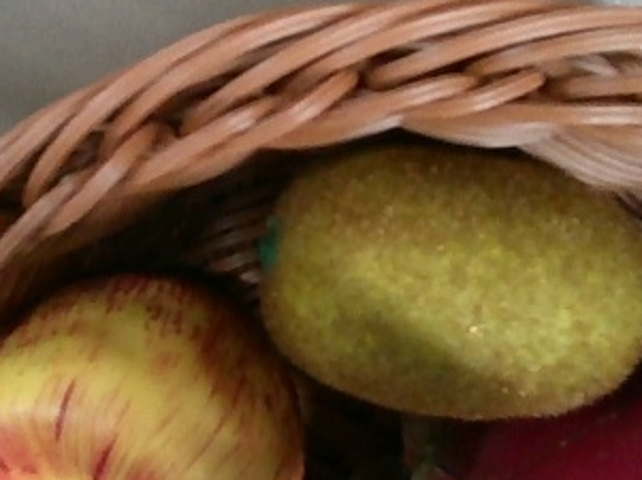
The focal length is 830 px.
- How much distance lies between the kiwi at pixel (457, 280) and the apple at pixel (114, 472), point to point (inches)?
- 2.5 inches
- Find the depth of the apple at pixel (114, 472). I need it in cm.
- 13.3 centimeters
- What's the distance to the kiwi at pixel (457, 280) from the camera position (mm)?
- 126 millimeters
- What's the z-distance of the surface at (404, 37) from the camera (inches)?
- 4.4 inches
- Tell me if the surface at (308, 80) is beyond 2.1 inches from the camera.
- Yep
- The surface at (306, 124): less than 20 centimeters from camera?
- Yep
